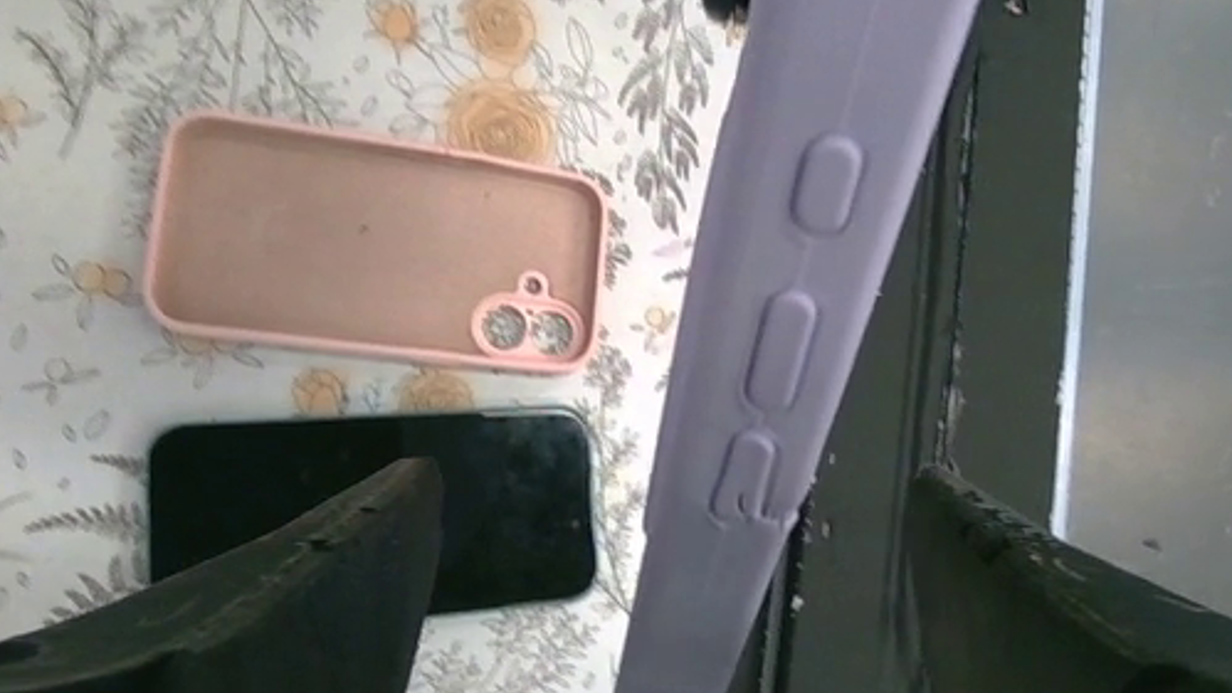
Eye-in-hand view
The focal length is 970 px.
What's the biggest dimension of the phone case at pixel (295,233)?
=> 15.3 cm
is the phone case at pixel (295,233) thinner than 10 cm across
=> yes
What's the distance to the phone case at pixel (295,233) from the camera position?
=> 32.9 cm
